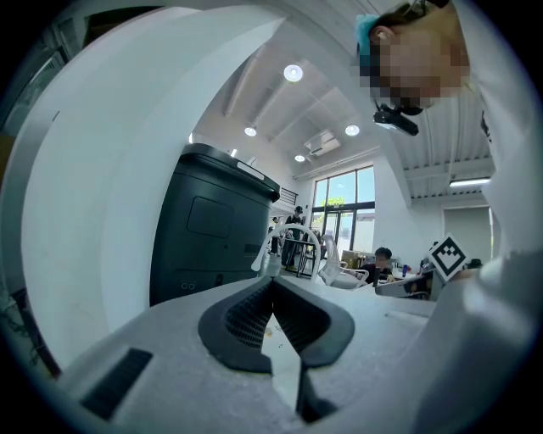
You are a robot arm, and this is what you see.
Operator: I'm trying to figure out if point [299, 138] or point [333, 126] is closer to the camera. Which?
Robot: point [333, 126]
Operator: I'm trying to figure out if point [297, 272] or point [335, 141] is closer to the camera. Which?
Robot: point [297, 272]
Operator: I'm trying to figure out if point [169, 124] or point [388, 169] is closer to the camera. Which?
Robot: point [169, 124]
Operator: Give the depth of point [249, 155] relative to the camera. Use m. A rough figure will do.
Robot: 5.7 metres
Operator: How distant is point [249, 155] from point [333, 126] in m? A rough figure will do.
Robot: 3.9 metres
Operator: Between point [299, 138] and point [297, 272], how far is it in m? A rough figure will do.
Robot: 5.6 metres
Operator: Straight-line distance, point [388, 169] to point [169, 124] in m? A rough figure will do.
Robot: 5.9 metres
